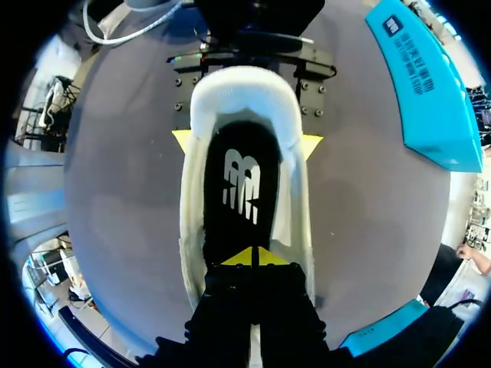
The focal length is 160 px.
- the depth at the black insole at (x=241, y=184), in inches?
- 4.9 in
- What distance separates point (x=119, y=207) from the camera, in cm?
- 15.9 cm
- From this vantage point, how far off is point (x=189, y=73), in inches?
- 3.6 in
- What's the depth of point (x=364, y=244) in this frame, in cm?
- 18.2 cm
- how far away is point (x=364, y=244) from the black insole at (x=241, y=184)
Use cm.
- 19.3 cm
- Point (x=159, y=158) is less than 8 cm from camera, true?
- no
